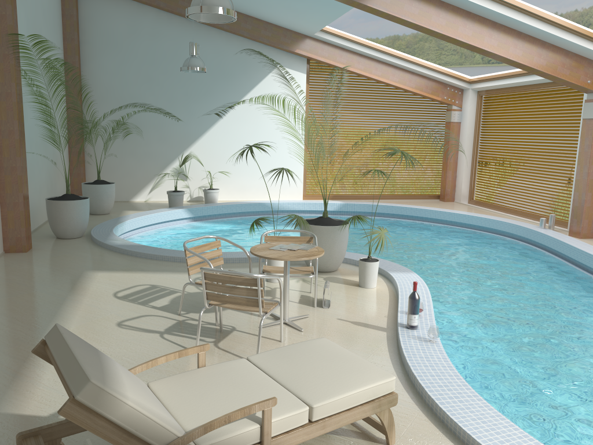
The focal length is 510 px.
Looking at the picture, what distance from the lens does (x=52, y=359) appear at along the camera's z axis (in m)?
2.32

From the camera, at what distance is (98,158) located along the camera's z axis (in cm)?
1236

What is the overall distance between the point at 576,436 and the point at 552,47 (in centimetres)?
718

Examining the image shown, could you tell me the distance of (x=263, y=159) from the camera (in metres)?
13.3

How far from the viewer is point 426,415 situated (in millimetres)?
3390

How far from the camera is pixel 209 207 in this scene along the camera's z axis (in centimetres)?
1180

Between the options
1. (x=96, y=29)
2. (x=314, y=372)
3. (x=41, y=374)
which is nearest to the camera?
(x=314, y=372)

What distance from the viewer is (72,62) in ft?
38.0

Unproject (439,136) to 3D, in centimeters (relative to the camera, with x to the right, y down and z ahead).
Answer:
(411, -248, 1478)

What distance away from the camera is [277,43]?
41.1 ft

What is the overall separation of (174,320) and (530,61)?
7.32m

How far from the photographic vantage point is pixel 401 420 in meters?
3.32

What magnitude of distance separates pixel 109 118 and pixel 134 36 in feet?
6.60

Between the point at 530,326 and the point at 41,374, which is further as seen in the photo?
the point at 530,326

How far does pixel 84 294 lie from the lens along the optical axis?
5641 millimetres

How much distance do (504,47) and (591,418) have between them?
6.50m

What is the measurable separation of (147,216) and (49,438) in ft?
26.5

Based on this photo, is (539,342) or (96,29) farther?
(96,29)

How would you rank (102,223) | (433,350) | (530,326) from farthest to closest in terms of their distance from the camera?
(102,223), (530,326), (433,350)

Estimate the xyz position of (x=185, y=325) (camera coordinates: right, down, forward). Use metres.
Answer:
(-1.04, 0.97, 4.81)

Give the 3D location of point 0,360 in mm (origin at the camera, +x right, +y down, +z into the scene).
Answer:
(-2314, 1074, 4012)

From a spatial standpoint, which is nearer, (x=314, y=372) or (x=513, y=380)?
(x=314, y=372)

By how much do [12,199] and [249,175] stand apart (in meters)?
6.70
